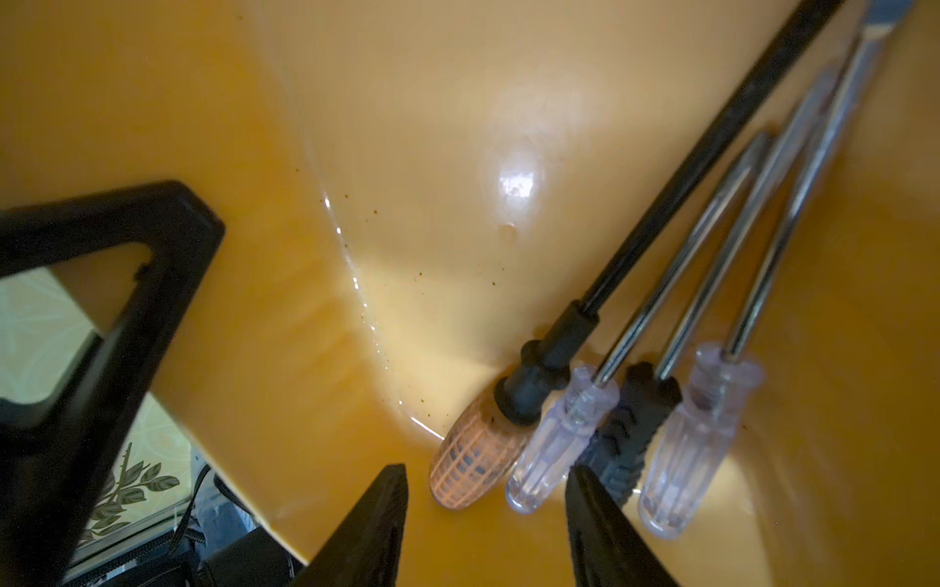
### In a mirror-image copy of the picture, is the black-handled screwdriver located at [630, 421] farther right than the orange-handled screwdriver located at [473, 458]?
no

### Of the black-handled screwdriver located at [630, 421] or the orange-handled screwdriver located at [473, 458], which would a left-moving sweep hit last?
the orange-handled screwdriver

